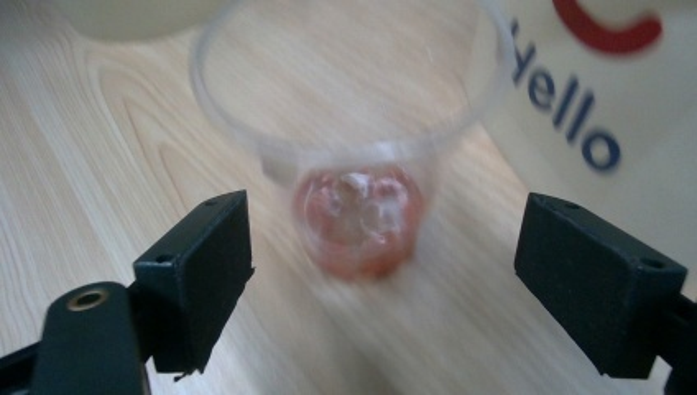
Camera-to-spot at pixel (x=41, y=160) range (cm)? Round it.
19 cm.
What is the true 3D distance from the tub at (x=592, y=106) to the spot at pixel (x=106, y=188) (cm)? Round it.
21 cm.
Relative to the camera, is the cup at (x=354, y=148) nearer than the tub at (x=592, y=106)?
No.
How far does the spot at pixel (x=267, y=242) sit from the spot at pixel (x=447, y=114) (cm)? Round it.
12 cm.
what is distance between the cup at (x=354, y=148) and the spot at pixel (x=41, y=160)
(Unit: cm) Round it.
17 cm.
